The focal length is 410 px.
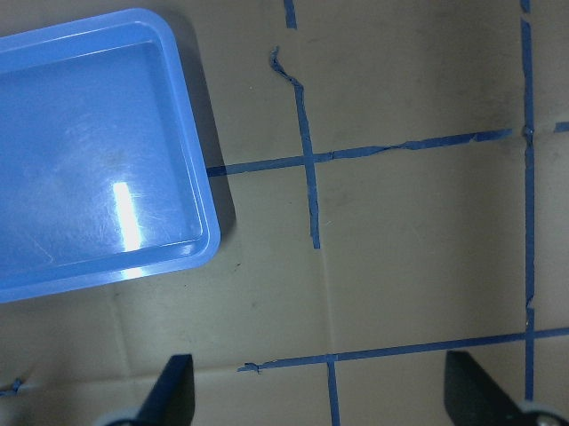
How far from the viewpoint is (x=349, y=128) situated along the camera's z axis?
441mm

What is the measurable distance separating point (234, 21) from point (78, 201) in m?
0.258

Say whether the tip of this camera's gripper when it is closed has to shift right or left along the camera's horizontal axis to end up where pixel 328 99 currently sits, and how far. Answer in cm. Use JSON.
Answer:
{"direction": "right", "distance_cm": 3.3}

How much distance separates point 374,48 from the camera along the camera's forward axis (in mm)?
424

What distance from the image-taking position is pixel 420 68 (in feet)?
1.402

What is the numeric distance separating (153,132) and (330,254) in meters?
0.236

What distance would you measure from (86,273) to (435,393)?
43.2 cm

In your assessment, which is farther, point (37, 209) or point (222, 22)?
point (37, 209)

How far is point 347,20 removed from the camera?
0.418 meters

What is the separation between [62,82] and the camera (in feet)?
1.426

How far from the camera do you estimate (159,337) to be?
49.5cm

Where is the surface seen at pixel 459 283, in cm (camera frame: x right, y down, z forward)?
(19.9, 8.1, 47.5)

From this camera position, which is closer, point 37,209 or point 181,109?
point 181,109

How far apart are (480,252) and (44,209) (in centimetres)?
49.3

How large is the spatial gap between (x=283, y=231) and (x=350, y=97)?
16.2 centimetres

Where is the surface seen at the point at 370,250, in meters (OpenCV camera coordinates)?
(0.095, 0.043, 0.468)

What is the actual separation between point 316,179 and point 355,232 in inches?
2.93

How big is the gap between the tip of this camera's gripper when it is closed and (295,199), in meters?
0.306

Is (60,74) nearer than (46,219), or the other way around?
(60,74)

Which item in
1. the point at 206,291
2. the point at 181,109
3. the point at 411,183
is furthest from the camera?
the point at 206,291

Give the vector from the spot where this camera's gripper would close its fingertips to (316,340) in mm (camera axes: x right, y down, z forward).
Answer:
(25, 94, 332)

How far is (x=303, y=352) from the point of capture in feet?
1.626

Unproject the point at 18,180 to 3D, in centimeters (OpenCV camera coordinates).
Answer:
(-29.7, -3.6, 45.7)

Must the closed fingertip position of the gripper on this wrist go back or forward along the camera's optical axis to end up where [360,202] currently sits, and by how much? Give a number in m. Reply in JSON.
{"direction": "forward", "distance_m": 0.297}

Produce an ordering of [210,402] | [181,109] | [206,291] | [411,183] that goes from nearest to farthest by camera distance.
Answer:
[181,109] → [411,183] → [206,291] → [210,402]

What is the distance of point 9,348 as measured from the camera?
50.1cm

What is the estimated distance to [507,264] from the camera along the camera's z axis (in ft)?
1.542
